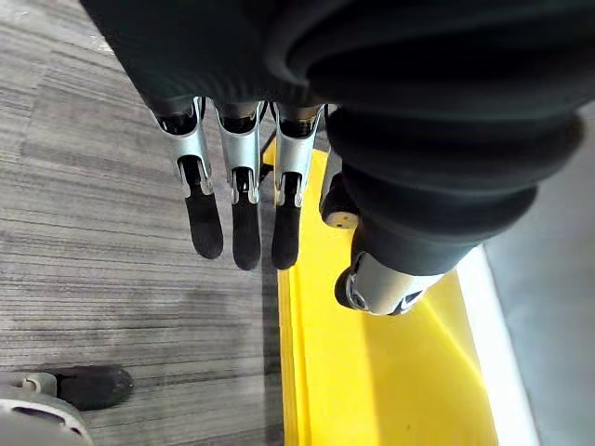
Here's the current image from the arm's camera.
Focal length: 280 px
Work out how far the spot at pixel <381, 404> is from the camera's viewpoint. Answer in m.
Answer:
approx. 0.450 metres
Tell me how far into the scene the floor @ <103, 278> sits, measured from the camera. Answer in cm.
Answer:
approx. 52.5 centimetres
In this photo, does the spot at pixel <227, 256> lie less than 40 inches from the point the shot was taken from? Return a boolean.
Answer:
true
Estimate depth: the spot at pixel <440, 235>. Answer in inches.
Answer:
approx. 3.1 inches
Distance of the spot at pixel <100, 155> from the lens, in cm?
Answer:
approx. 59.6 centimetres
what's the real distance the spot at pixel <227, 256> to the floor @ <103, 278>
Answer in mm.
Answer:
approx. 231 millimetres
